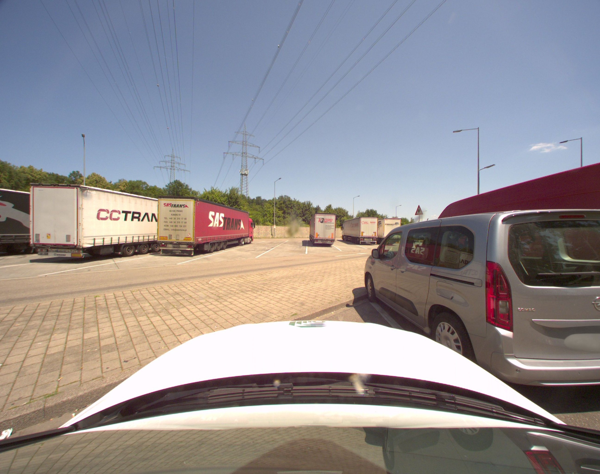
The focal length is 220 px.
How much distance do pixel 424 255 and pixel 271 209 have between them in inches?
1980

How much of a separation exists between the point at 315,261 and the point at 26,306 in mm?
10435

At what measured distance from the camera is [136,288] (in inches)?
225

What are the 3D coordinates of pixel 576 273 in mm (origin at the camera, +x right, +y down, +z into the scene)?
(2433, 334, 2002)

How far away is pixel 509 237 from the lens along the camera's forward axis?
208 centimetres

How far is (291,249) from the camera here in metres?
22.4

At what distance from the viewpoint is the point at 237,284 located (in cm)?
637

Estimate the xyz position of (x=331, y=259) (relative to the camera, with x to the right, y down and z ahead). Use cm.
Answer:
(173, 146, 1408)

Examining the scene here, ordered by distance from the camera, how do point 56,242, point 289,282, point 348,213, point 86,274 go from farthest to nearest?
point 348,213 → point 56,242 → point 86,274 → point 289,282

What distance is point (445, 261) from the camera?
265 centimetres

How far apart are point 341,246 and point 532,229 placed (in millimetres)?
26817

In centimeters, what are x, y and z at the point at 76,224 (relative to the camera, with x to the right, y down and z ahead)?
(-1158, -54, 1140)

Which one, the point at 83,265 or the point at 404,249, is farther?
the point at 83,265

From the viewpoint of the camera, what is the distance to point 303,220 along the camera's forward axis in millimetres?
59905

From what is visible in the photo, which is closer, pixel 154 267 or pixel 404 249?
pixel 404 249

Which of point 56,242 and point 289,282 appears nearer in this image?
point 289,282

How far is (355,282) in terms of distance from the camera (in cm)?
685

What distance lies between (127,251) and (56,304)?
39.6ft

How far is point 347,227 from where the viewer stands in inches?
1661

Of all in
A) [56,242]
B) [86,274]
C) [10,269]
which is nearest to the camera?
[86,274]

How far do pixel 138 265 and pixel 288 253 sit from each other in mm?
10327

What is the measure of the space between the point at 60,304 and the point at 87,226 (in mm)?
9915

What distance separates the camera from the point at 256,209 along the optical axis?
2066 inches
